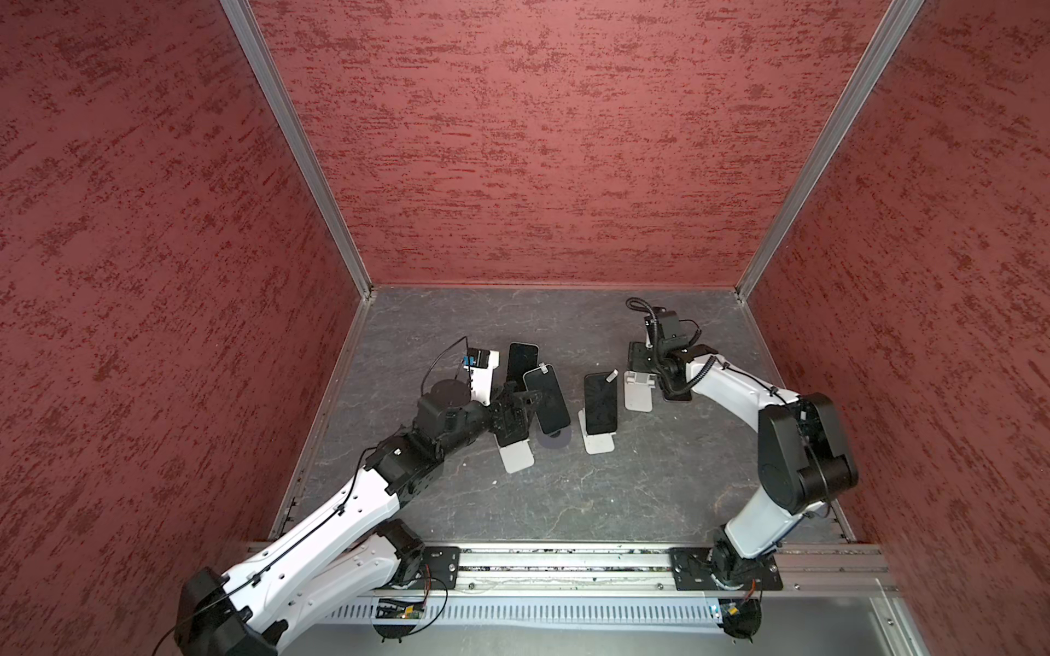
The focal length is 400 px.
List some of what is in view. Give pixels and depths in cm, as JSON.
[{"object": "middle black phone with tag", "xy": [602, 389], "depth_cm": 85.5}, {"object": "tilted black phone with tag", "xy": [543, 382], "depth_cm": 85.9}, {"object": "front left white stand", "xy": [516, 456], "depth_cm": 88.8}, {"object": "back black phone", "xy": [521, 357], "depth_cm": 94.4}, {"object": "round dark purple stand", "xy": [558, 439], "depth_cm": 92.4}]
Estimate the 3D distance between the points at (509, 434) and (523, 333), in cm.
49.6
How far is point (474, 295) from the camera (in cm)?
122.2
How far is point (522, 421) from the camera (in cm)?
64.7
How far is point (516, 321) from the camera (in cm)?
115.1
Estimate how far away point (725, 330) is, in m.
1.142
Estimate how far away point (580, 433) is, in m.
0.932
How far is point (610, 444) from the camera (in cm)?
91.2
